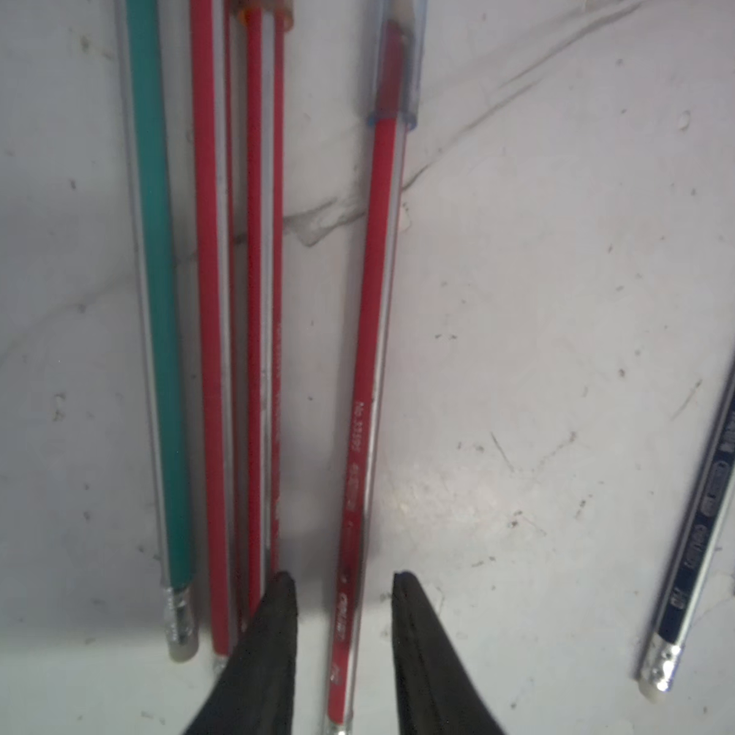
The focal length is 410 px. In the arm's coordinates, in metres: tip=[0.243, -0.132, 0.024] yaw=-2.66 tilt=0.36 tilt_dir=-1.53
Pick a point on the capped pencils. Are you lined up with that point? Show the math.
Capped pencils: at (217, 317)
Spot straight below the gripper: (344, 568)
Error right in the image ≈ -0.028 m
Error up in the image ≈ 0.060 m
Image right, in the arm's axes = (cos(yaw), sin(yaw)) = (cos(-2.66), sin(-2.66)) = (-0.886, -0.463)
Image up, in the arm's axes = (-sin(yaw), cos(yaw)) = (0.463, -0.886)
Move = error right × image right + error up × image up = -0.028 × (-0.886, -0.463) + 0.060 × (0.463, -0.886) = (0.053, -0.040) m
New position = tip + move = (0.243, -0.132) + (0.053, -0.040) = (0.296, -0.172) m
Distance to move = √(0.053² + (-0.040)²) = 0.066 m
Lined up (within 0.02 m)? 0.066 ≥ 0.02, so no
